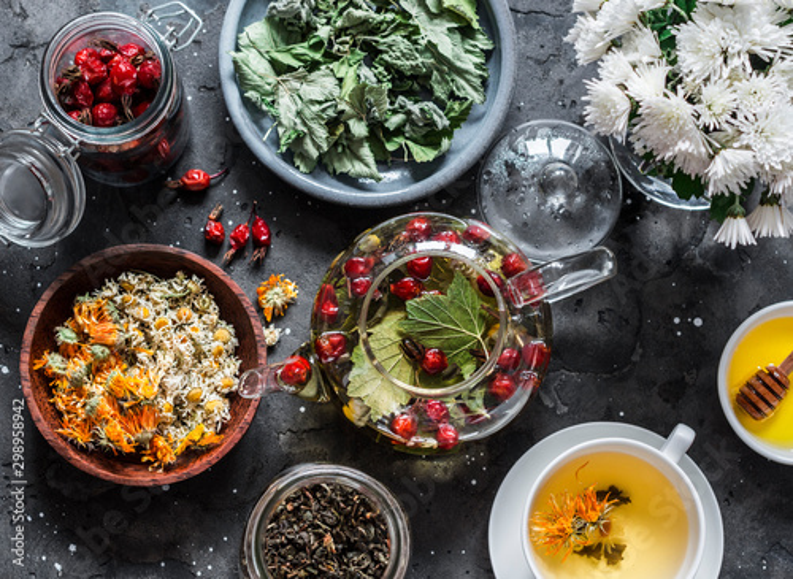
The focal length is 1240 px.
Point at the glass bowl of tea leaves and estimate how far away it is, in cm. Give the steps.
Position in the image: (325, 527)
Edge pixels: (246, 529), (408, 525)
Size in the image = sqrt((408 - 246)**2 + (529 - 525)**2) = 162 px
True size ~ 9.1 cm
Distance = focal length * true size / size in the image = 1240 * 9.1 / 162 = 69.7 cm
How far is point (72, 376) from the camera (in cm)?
69.0
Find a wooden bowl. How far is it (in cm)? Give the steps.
Position in the image: (95, 279)
Edge pixels: (80, 467), (191, 254)
Size in the image = sqrt((191 - 80)**2 + (467 - 254)**2) = 240 px
True size ~ 13.5 cm
Distance = focal length * true size / size in the image = 1240 * 13.5 / 240 = 69.8 cm
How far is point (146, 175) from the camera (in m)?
0.729
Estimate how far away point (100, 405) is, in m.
0.683
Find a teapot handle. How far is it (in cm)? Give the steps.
Position in the image: (562, 278)
Edge pixels: (508, 295), (616, 259)
Size in the image = sqrt((616 - 508)**2 + (295 - 259)**2) = 114 px
True size ~ 5.8 cm
Distance = focal length * true size / size in the image = 1240 * 5.8 / 114 = 63.1 cm
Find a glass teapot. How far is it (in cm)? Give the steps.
Position in the image: (430, 330)
Edge pixels: (243, 394), (614, 264)
Size in the image = sqrt((614 - 243)**2 + (394 - 264)**2) = 393 px
True size ~ 20.4 cm
Distance = focal length * true size / size in the image = 1240 * 20.4 / 393 = 64.4 cm
